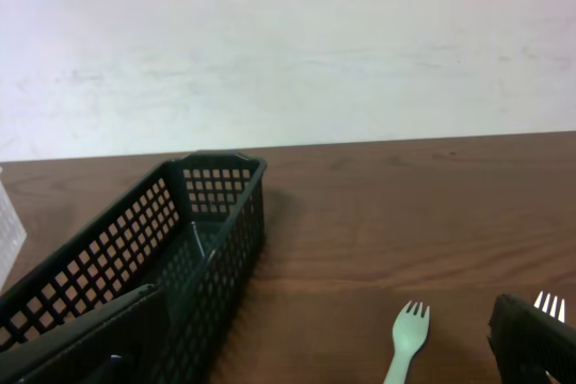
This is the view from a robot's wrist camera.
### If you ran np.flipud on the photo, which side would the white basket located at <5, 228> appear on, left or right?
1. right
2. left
2

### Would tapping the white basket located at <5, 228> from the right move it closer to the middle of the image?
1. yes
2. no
2

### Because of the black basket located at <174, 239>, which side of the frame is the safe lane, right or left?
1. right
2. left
1

